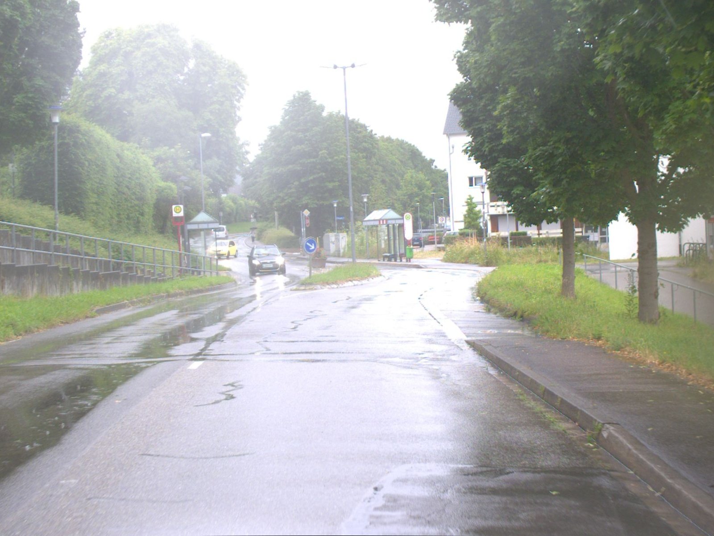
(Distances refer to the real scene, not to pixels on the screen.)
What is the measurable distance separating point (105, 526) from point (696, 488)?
3428mm

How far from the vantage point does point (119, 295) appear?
3592 centimetres

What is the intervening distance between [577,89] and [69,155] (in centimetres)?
3219

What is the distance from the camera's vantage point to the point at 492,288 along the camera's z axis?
38757 millimetres

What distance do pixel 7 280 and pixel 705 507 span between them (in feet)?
79.0

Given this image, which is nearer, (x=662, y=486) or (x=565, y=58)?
(x=662, y=486)

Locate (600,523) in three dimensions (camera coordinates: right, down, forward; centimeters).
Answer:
(129, 134, 813)

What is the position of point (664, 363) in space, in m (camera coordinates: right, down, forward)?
(3.25, 1.01, 16.25)

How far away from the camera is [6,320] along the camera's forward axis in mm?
24421

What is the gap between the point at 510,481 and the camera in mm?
9369

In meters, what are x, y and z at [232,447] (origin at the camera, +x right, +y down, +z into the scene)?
(-0.88, 1.25, 10.73)

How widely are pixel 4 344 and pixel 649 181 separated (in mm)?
11568

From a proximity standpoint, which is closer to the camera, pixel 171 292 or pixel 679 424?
pixel 679 424

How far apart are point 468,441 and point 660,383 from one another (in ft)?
12.1

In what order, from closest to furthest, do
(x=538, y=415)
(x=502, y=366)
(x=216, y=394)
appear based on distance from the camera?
(x=538, y=415), (x=216, y=394), (x=502, y=366)

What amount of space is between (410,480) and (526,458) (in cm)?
122

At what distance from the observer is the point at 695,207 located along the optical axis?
2676 centimetres

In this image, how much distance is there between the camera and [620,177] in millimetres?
28230

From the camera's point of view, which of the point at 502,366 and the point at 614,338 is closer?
the point at 502,366

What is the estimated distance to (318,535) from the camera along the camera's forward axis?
25.4 feet

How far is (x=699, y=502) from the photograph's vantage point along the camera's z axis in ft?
27.8

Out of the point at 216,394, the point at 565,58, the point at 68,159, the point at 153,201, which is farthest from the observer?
the point at 153,201

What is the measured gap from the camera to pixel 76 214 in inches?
1936
